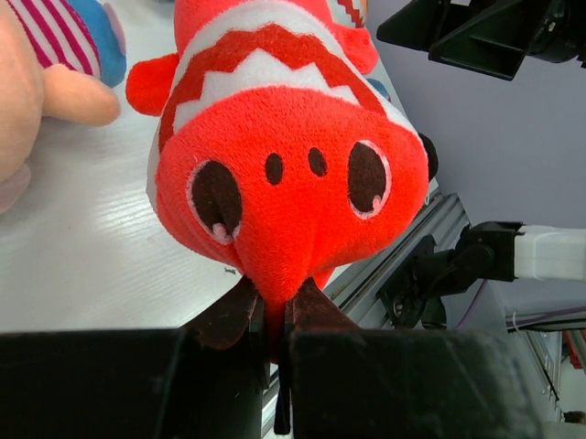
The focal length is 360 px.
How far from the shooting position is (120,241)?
25.6 cm

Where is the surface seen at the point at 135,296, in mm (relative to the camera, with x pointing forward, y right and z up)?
(252, -114, -51)

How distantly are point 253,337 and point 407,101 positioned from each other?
0.759m

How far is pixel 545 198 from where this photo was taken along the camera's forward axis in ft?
2.159

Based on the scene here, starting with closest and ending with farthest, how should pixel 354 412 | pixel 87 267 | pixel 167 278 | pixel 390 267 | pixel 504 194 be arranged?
1. pixel 354 412
2. pixel 87 267
3. pixel 167 278
4. pixel 390 267
5. pixel 504 194

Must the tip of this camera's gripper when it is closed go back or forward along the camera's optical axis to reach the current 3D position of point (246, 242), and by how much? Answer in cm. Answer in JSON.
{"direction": "back", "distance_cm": 5.2}

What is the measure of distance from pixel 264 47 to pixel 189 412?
0.321 feet

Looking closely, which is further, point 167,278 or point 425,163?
point 167,278

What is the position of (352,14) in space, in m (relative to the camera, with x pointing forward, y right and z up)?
(0.445, 0.072, 0.264)

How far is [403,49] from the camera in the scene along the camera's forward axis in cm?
70.8

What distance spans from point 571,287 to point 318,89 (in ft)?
2.605

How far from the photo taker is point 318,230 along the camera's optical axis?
0.101m

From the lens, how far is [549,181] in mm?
644

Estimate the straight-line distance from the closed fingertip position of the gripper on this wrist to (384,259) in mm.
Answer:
377

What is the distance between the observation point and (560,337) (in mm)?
1032

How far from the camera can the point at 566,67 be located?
57.7 cm

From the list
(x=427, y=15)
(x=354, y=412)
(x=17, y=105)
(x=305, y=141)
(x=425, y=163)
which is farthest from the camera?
(x=427, y=15)

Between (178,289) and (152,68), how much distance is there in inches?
6.79

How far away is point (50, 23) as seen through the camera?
0.192 m

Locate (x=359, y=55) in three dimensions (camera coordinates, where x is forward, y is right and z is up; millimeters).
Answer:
(170, 30, 81)

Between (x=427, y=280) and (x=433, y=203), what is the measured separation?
0.247 meters

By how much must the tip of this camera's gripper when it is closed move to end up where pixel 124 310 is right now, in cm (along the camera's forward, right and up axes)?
(9.5, -11.2, -4.3)

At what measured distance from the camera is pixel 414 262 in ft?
1.708

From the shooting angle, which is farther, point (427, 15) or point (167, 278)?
point (427, 15)

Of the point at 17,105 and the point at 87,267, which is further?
the point at 87,267

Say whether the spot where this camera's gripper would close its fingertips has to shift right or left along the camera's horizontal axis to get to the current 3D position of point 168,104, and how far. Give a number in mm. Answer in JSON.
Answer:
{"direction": "left", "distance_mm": 34}

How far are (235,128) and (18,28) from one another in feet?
0.499
